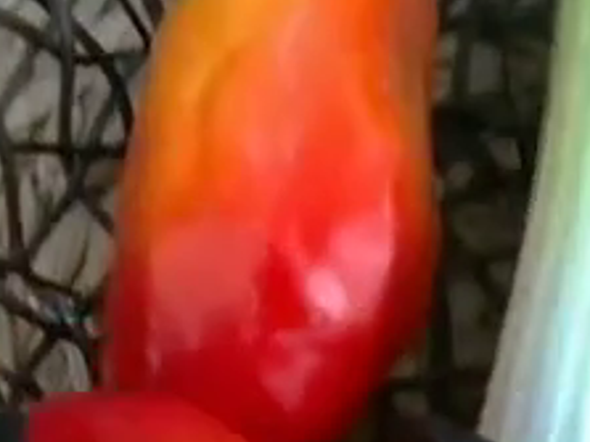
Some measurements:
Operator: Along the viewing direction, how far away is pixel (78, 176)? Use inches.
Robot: 9.2
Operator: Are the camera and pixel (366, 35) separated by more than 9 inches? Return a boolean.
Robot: False
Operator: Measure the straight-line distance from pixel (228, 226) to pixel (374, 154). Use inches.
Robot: 1.1
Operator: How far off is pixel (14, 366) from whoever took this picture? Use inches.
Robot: 8.4
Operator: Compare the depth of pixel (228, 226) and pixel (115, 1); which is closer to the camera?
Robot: pixel (228, 226)
